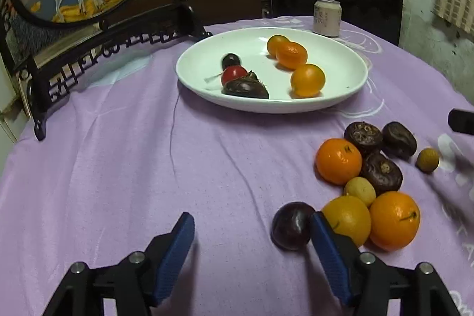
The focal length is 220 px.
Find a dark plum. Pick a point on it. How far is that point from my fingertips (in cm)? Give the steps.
Where the fingertips would meet: at (250, 215), depth ≈ 13.1 cm
Dark plum: at (292, 226), depth ≈ 12.2 cm
Ahead = object depth - fingertip depth = 12.2 - 13.1 = -0.9 cm
Right of the fingertips ≈ 2.4 cm
Down from the fingertips ≈ 0.5 cm
Straight-line distance = √(ahead² + right² + down²) = √((-0.9)² + 2.4² + 0.5²) = 2.6 cm
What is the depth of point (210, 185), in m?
0.167
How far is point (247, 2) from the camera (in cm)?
89.9
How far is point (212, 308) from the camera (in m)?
0.108
